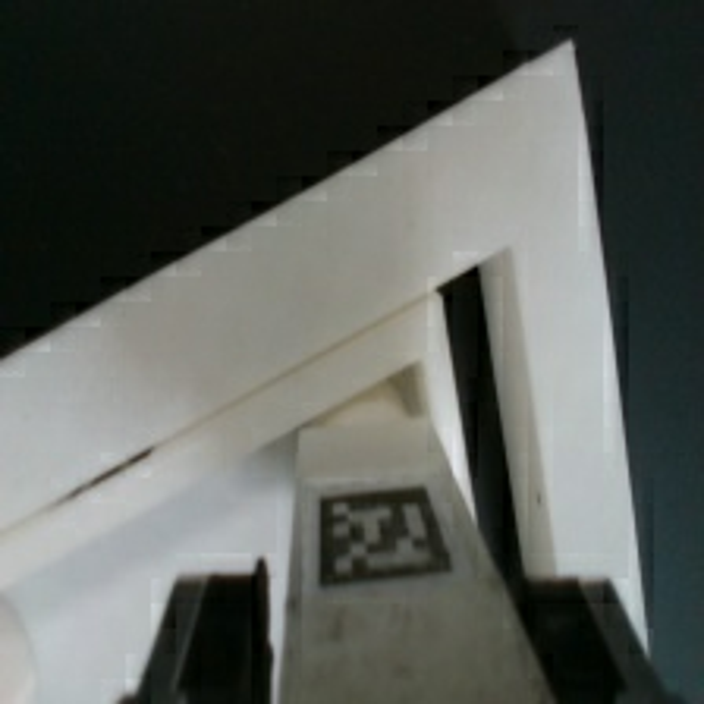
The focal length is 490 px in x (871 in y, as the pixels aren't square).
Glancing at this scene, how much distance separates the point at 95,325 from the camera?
4.14 inches

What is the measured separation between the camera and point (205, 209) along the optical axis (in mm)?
131

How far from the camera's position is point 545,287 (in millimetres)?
112

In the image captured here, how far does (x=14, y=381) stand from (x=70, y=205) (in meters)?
0.034

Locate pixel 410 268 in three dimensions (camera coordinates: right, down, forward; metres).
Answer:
(0.012, -0.010, 0.109)

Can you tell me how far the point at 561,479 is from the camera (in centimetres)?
11.9

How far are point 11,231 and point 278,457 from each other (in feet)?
0.250

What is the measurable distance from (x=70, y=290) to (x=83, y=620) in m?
0.052

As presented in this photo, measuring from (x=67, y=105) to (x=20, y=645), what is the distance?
0.083 metres

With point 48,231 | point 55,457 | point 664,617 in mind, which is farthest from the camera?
point 664,617

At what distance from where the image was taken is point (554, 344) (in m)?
0.114

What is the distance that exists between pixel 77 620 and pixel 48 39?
0.286 feet

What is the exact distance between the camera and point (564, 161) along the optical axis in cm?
11.0

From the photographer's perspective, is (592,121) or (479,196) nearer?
(479,196)

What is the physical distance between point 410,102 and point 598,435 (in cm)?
6.6

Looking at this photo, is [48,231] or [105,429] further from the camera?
[48,231]

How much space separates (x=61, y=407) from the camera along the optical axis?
107 mm

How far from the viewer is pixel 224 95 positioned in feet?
0.422

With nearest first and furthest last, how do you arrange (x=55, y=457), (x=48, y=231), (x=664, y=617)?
(x=55, y=457) → (x=48, y=231) → (x=664, y=617)

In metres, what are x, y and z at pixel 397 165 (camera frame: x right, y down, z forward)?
(0.009, -0.022, 0.106)

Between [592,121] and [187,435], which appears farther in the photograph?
[592,121]

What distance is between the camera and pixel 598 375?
117 mm

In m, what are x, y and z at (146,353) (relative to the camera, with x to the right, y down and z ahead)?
(-0.045, 0.001, 0.107)
